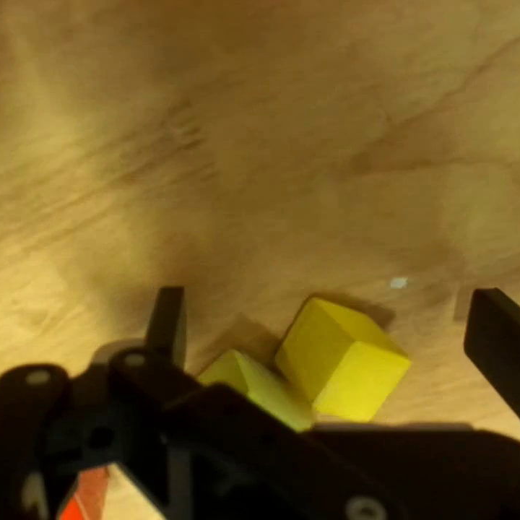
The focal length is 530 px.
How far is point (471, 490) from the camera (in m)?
0.08
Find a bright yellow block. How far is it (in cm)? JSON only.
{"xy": [343, 361], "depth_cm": 15.0}
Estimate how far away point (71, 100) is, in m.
0.13
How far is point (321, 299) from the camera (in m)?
0.16
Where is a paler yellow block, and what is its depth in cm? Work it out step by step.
Position in the image: (267, 393)
Edge pixels: (213, 362), (312, 413)
Apparent span = √((312 - 213)² + (413 - 362)²) = 111 px
Actual span ≈ 3.5 cm
Distance from the camera = focal length × actual span / apparent span = 530 × 3.5 / 111 = 16.7 cm
